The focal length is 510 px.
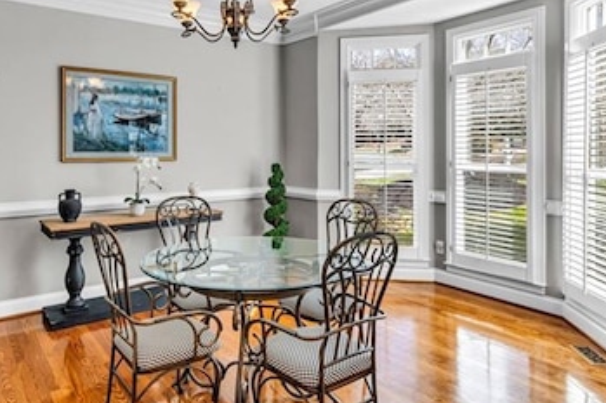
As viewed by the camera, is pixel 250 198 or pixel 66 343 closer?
pixel 66 343

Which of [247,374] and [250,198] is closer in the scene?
[247,374]

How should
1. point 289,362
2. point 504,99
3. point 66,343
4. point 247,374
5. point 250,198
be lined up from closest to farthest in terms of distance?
point 289,362
point 247,374
point 66,343
point 504,99
point 250,198

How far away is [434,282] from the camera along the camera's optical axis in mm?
5257

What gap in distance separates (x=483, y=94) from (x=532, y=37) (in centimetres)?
61

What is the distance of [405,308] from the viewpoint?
450 cm

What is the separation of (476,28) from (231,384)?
12.1 ft

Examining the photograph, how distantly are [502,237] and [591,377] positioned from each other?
1.57m

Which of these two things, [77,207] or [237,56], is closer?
[77,207]

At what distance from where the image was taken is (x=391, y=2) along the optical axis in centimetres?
432

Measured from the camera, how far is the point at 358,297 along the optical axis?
7.91 ft

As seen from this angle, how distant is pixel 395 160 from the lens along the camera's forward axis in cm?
518

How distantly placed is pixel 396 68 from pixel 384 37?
34 cm

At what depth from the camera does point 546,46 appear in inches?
165

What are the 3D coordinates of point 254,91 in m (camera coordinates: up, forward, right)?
(1.21, 5.38, -0.54)

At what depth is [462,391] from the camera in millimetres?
3032

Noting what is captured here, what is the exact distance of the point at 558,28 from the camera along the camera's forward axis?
412 centimetres

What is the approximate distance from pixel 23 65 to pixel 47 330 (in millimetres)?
2096

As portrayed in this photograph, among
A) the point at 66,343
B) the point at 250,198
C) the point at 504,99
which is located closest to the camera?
the point at 66,343

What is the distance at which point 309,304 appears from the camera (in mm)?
3048

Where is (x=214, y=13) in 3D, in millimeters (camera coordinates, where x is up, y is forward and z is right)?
(1905, 4891, -900)

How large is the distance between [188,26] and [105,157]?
2.05 metres

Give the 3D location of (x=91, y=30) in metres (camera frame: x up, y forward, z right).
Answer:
(1.50, 4.16, -1.86)
